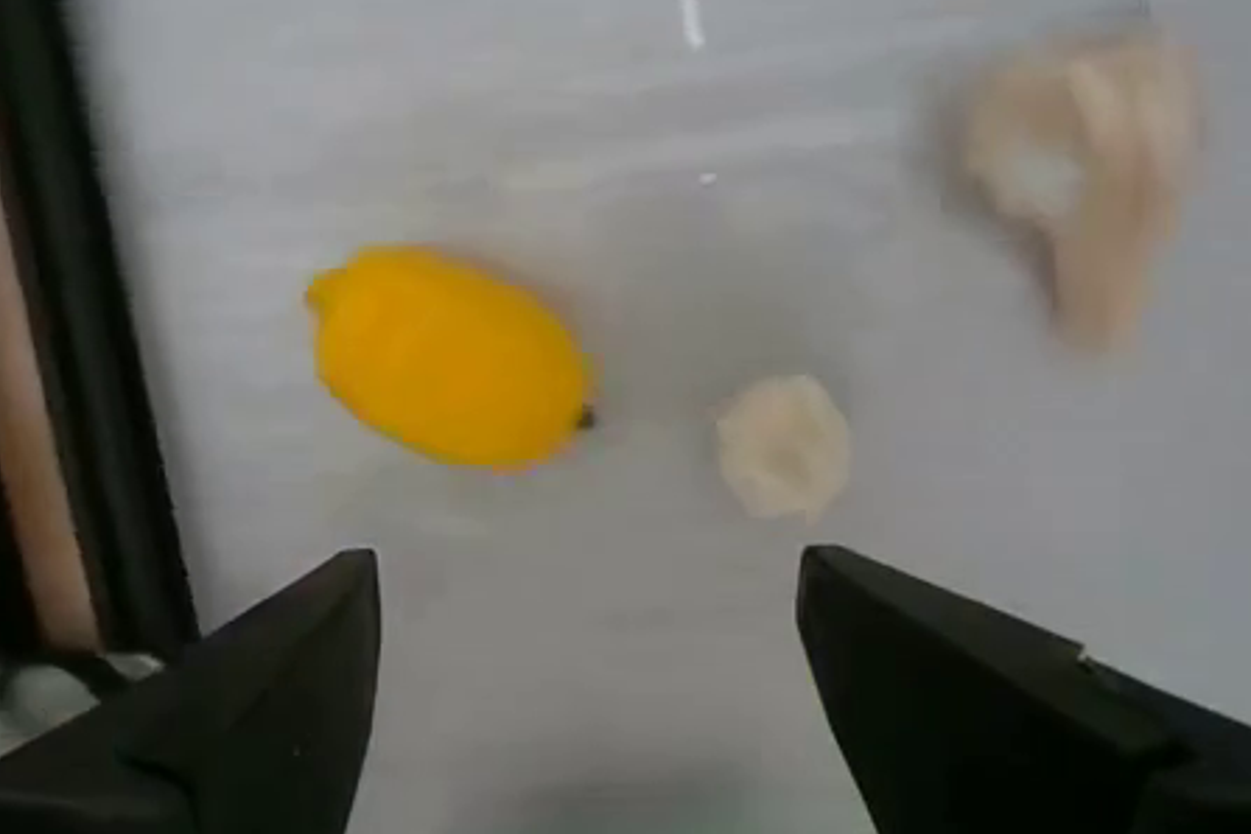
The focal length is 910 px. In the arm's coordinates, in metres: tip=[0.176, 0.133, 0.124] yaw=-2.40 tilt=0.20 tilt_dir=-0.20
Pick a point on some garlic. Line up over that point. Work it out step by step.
Garlic: at (1081, 141)
Where the gripper would land: (599, 413)
Error right in the picture ≈ 0.096 m
Error up in the picture ≈ 0.064 m
Picture right, in the arm's axes = (cos(yaw), sin(yaw)) = (cos(-2.40), sin(-2.40)) = (-0.737, -0.675)
Picture up, in the arm's axes = (-sin(yaw), cos(yaw)) = (0.675, -0.737)
Move = error right × picture right + error up × picture up = 0.096 × (-0.737, -0.675) + 0.064 × (0.675, -0.737) = (-0.028, -0.112) m
Target = tip + move = (0.176, 0.133) + (-0.028, -0.112) = (0.148, 0.021) m
Length of the move = √((-0.028)² + (-0.112)²) = 0.115 m
Already lined up (within 0.02 m)? 0.115 ≥ 0.02, so no
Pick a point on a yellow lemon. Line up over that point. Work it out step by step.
Yellow lemon: at (451, 362)
Where the gripper would land: (599, 413)
Error right in the picture ≈ -0.035 m
Error up in the picture ≈ 0.017 m
Picture right, in the arm's axes = (cos(yaw), sin(yaw)) = (cos(-2.40), sin(-2.40)) = (-0.737, -0.675)
Picture up, in the arm's axes = (-sin(yaw), cos(yaw)) = (0.675, -0.737)
Move = error right × picture right + error up × picture up = -0.035 × (-0.737, -0.675) + 0.017 × (0.675, -0.737) = (0.037, 0.011) m
Target = tip + move = (0.176, 0.133) + (0.037, 0.011) = (0.213, 0.144) m
Length of the move = √(0.037² + 0.011²) = 0.039 m
Already lined up (within 0.02 m)? 0.039 ≥ 0.02, so no
